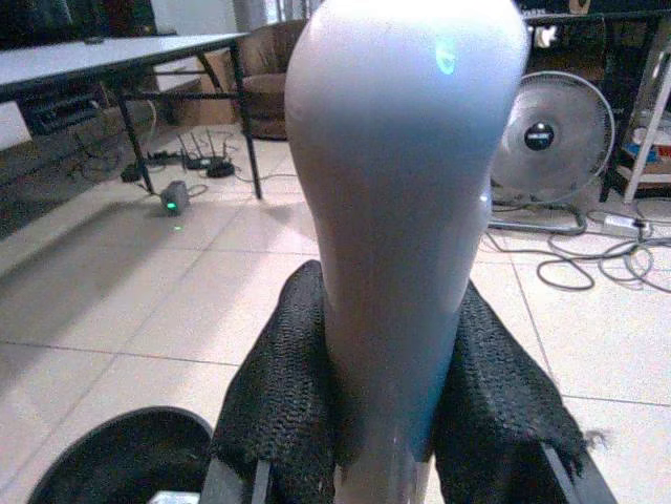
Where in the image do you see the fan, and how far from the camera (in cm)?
[552, 135], 129.5 centimetres
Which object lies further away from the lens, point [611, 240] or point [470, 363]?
point [611, 240]
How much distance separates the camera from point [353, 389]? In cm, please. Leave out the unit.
6.2
